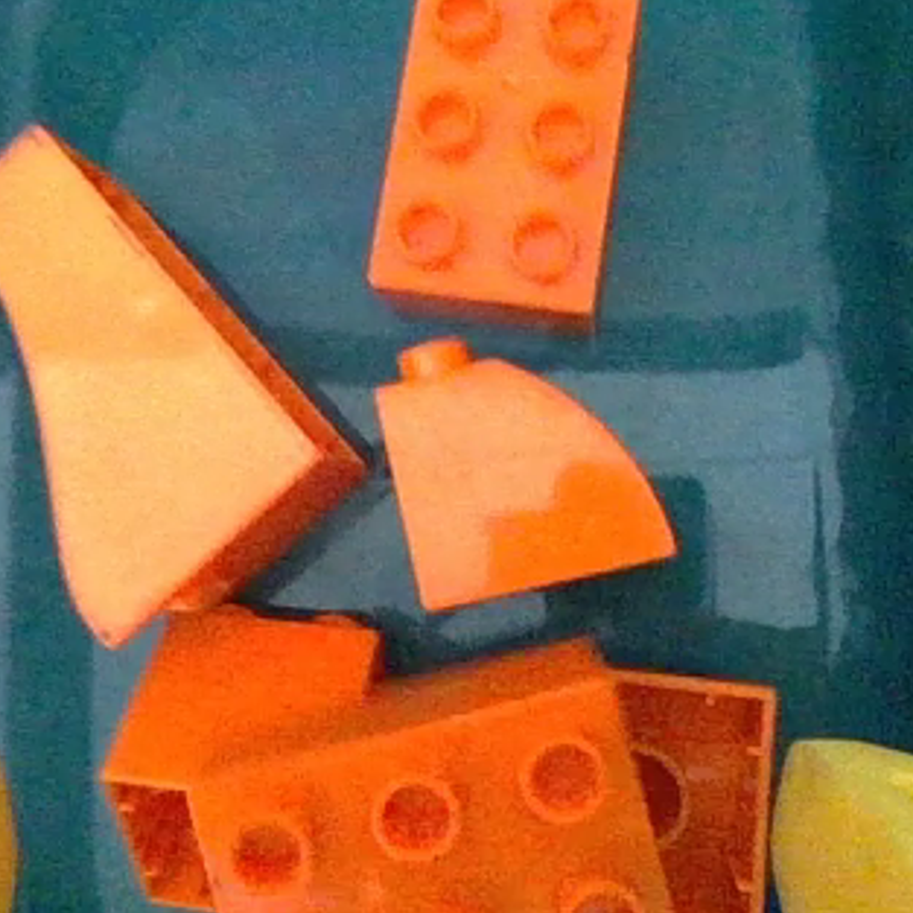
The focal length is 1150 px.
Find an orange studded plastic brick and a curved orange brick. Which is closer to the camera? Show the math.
Orange studded plastic brick: pixel (517, 62), depth: about 16.3 cm
Curved orange brick: pixel (523, 494), depth: about 14.1 cm
Compare the depths: 14.1 < 16.3
Answer: curved orange brick
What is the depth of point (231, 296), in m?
0.185
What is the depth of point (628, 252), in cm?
17.4
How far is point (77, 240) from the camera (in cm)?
15.9
